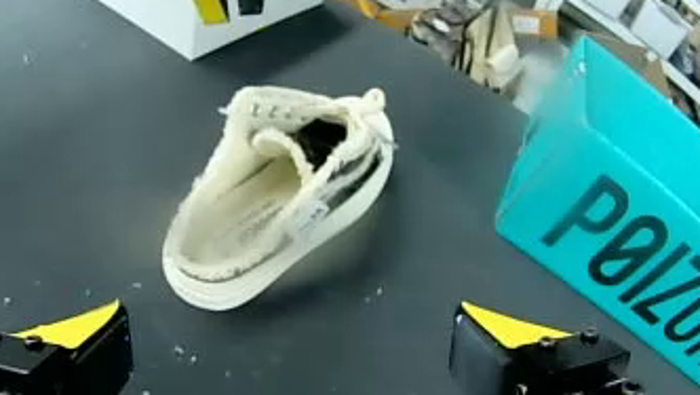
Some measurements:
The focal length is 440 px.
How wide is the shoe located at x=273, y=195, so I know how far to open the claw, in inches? I'd say 4.9 in.
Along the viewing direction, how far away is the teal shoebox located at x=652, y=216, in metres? Approximately 0.307 m.
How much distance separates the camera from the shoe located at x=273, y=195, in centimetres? Estimated at 35.7 cm.
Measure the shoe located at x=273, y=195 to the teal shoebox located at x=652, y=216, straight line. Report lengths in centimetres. It's about 35.0 cm.
